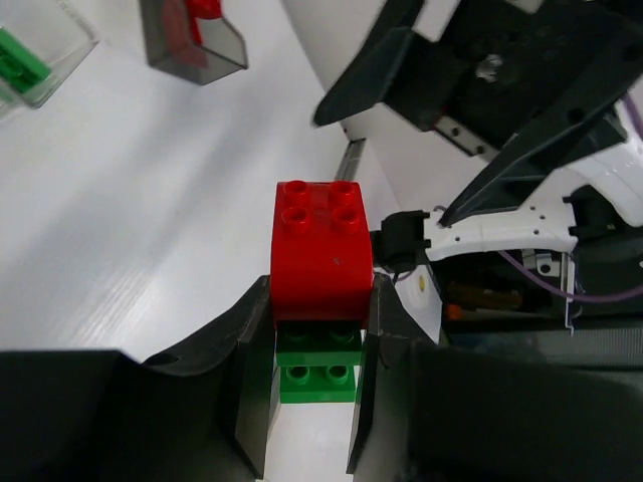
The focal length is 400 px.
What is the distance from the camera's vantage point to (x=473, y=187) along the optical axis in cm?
19.2

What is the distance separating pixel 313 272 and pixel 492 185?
125mm

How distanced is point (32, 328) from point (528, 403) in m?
0.32

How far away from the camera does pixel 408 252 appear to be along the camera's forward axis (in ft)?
1.92

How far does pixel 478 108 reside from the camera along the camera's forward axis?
0.822 ft

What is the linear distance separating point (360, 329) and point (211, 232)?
35.5 centimetres

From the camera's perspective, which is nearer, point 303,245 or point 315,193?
point 303,245

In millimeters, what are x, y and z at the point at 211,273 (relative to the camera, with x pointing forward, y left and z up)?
(415, 116, -31)

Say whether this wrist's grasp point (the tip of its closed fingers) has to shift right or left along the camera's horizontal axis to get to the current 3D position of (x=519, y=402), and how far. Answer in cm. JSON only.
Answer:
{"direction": "right", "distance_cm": 2.3}

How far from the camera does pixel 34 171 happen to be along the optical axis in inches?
11.04

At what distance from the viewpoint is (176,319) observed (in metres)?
0.37

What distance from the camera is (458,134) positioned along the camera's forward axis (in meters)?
0.26

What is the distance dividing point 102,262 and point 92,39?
192mm

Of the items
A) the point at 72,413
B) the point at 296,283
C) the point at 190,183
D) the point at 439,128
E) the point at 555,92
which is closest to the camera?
the point at 72,413

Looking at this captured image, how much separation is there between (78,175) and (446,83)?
11.00 inches

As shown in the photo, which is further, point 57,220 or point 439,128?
point 57,220

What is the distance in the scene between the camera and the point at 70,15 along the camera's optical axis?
0.32 metres

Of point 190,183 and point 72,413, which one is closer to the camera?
point 72,413

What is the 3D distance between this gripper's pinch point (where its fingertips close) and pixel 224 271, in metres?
0.30

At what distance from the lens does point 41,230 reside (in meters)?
0.28

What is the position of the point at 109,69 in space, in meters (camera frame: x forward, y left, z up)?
(0.343, 0.187, 0.154)

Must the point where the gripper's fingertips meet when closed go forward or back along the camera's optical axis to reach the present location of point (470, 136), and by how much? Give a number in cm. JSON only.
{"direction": "forward", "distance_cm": 10.2}

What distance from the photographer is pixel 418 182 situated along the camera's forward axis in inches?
35.06

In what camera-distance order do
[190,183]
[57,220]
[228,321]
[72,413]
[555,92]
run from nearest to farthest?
[72,413] → [228,321] → [555,92] → [57,220] → [190,183]

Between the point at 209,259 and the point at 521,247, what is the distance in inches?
16.34

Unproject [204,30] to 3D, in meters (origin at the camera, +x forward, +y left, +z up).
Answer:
(0.418, 0.125, 0.229)

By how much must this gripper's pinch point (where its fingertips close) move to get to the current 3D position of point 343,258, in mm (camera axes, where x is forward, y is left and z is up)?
(-25, -13, 12)
